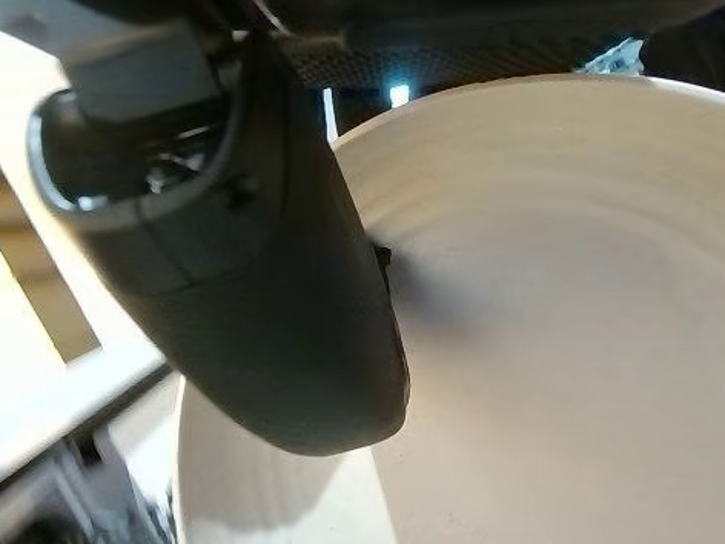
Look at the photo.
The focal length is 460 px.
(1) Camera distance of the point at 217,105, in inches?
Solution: 1.9
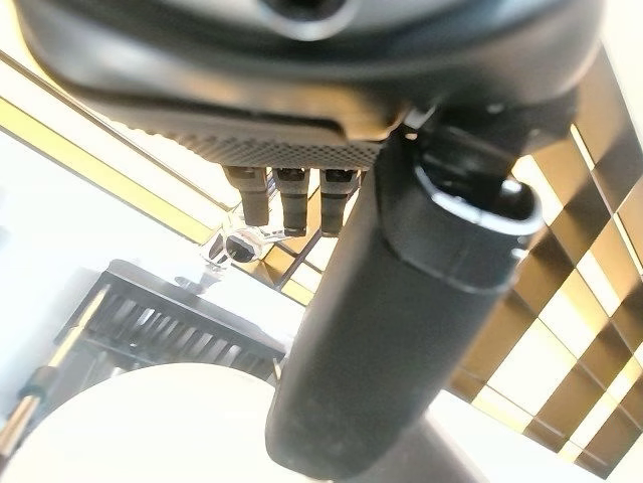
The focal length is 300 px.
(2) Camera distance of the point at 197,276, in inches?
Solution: 14.5
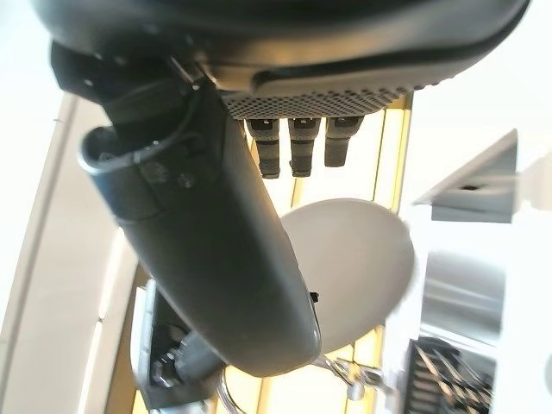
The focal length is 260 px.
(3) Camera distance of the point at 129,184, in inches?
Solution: 1.9
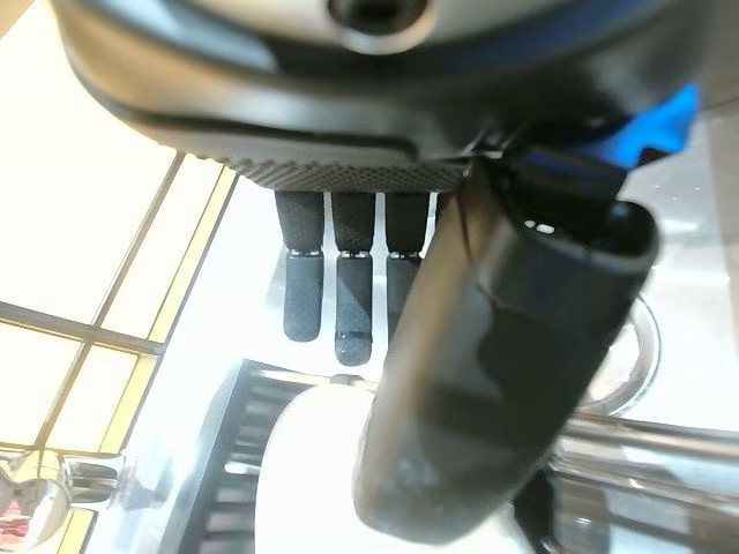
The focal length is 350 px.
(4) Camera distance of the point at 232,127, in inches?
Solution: 2.2
